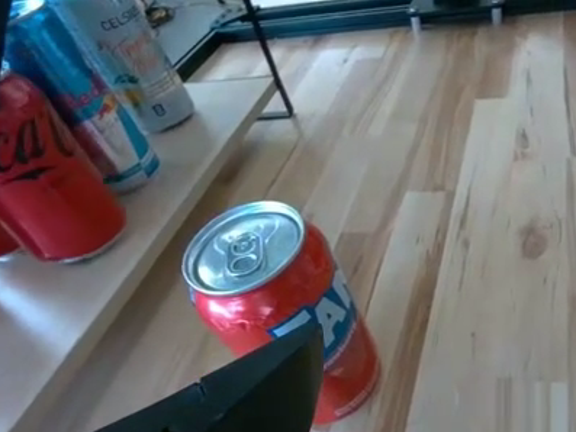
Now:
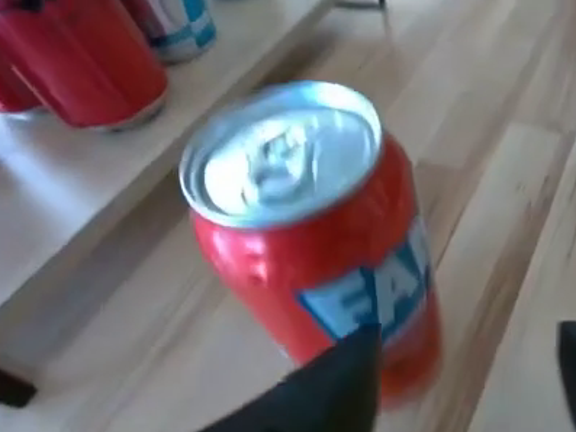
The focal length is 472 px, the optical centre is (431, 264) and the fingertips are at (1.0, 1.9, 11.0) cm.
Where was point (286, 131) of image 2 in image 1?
[244, 232]
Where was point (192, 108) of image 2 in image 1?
[149, 228]
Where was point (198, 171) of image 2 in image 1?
[193, 267]
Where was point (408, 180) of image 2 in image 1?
[326, 249]
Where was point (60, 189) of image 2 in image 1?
[48, 313]
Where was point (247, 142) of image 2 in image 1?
[221, 243]
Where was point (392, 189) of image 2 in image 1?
[316, 256]
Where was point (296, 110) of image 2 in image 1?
[247, 219]
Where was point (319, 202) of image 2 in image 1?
[272, 271]
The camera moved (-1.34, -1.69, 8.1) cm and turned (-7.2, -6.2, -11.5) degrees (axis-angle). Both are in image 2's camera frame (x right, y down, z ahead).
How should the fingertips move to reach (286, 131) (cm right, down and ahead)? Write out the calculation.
Match in image 1: (244, 232)
Lens distortion: small
Without the rotation = (244, 232) rotated by (7.2, 6.2, 11.5) degrees = (313, 143)
Shift in x = 313 - 286 = 27 px
Pixels from centre = 313 - 431 = -118 px
Depth = (focal length · move right - pixels from centre · move ahead) / shift = (472 · (-1.34) - (-118) · 8.1) / 27 = (-632.48 - (-955.8)) / 27 = 323.32 / 27 = 12.0 cm
Right of the camera = (x - centre x) · depth / focal length = (286 - 431) · 12.0 / 472 = -3.7 cm
Down from the camera = (y - centre y) · depth / focal length = (131 - 264) · 12.0 / 472 = -3.4 cm
From the fingertips = (right, down, depth) - fingertips = (-3.7, -3.4, 12.0) - (1.0, 1.9, 11.0) = (-4.7, -5.3, 1.0) cm
Would the fingertips close on that exact spot? no
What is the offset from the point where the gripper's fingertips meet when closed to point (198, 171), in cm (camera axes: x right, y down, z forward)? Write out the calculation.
Match in image 1: (193, 267)
Lens distortion: small
Without the rotation = (193, 267) rotated by (7.2, 6.2, 11.5) degrees = (261, 168)
Shift in x = 261 - 198 = 63 px
Pixels from centre = 261 - 431 = -170 px
Depth = (focal length · move right - pixels from centre · move ahead) / shift = (472 · (-1.34) - (-170) · 8.1) / 63 = (-632.48 - (-1377)) / 63 = 744.52 / 63 = 11.8 cm
Right of the camera = (x - centre x) · depth / focal length = (198 - 431) · 11.8 / 472 = -5.8 cm
Down from the camera = (y - centre y) · depth / focal length = (171 - 264) · 11.8 / 472 = -2.3 cm
From the fingertips = (right, down, depth) - fingertips = (-5.8, -2.3, 11.8) - (1.0, 1.9, 11.0) = (-6.8, -4.2, 0.8) cm
Would the fingertips close on that exact spot? no
